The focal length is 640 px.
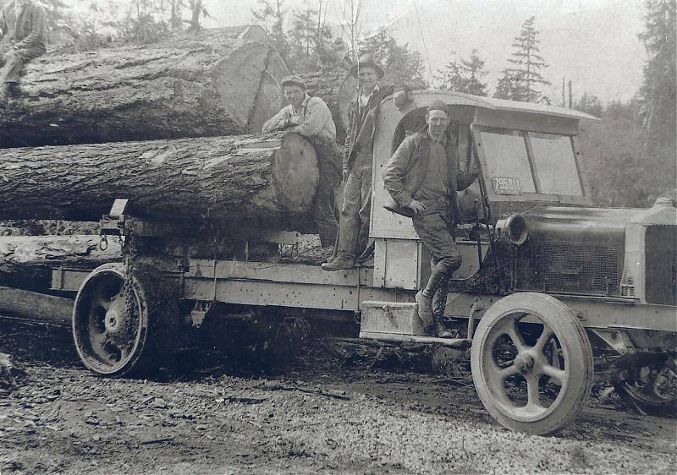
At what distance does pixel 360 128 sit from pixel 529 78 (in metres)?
11.1

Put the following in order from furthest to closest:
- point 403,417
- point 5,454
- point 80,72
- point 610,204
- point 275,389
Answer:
point 610,204
point 80,72
point 275,389
point 403,417
point 5,454

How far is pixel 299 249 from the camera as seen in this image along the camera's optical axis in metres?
7.83

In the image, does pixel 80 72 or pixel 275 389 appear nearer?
pixel 275 389

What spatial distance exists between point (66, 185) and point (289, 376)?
117 inches

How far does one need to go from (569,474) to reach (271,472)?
66.1 inches

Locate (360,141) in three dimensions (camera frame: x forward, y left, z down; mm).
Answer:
(5738, -200, -855)

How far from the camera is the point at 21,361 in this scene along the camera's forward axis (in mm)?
6719

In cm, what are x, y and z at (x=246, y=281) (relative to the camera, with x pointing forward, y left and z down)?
(620, 88, 43)

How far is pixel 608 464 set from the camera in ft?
12.5

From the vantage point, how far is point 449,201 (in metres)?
5.13

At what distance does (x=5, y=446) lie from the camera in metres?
4.08

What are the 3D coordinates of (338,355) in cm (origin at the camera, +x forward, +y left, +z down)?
(740, 0, 136)

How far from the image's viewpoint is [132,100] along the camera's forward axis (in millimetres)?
6473

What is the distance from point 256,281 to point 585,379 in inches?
125

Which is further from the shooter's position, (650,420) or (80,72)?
(80,72)

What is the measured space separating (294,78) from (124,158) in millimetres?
1830

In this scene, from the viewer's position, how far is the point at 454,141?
5.25 m

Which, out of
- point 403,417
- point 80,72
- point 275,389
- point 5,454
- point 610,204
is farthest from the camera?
point 610,204

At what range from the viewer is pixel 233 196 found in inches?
229

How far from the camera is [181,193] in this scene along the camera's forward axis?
6055mm

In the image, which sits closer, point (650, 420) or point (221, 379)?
point (650, 420)

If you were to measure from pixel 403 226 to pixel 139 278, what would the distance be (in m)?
2.60
